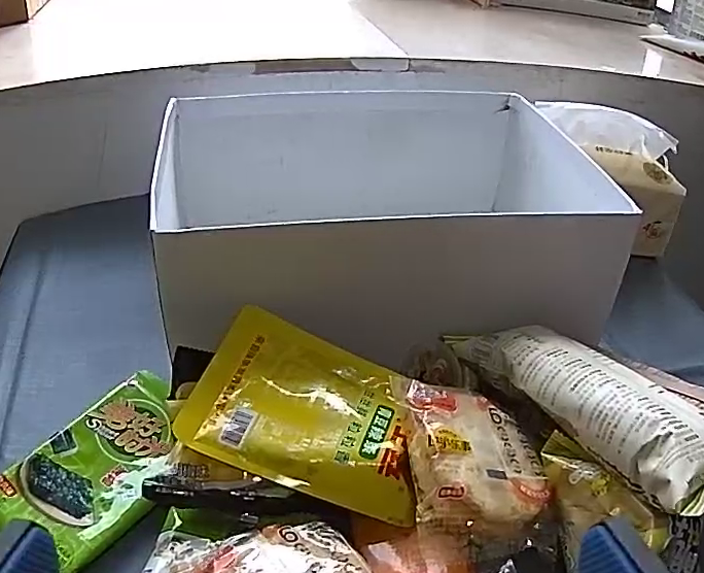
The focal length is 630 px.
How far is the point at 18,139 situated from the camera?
506mm

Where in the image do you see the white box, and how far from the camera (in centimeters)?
(385, 255), 33.8 centimeters

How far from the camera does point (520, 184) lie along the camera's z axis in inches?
20.54

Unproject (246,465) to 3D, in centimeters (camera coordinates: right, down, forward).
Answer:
(-4.9, 8.3, 28.4)

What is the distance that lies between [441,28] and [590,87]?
7.10 inches

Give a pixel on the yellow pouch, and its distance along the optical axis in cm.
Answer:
(298, 416), 30.1 cm

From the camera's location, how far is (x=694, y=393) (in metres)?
0.317

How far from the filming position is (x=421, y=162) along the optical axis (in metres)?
0.536

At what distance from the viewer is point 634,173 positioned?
1.659 feet

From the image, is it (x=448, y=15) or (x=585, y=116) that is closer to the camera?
(x=585, y=116)

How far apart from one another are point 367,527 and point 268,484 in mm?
53

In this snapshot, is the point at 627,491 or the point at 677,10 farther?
the point at 677,10

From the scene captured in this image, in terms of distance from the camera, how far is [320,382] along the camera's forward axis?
319mm

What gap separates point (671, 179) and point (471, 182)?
182 millimetres

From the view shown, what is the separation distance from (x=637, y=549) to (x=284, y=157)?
0.453 m

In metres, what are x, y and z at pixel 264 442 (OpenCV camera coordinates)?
(-0.041, 0.073, 0.289)

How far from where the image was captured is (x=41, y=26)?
68.0cm

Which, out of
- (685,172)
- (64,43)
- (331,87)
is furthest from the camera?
(685,172)

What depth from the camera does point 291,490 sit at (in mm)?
291
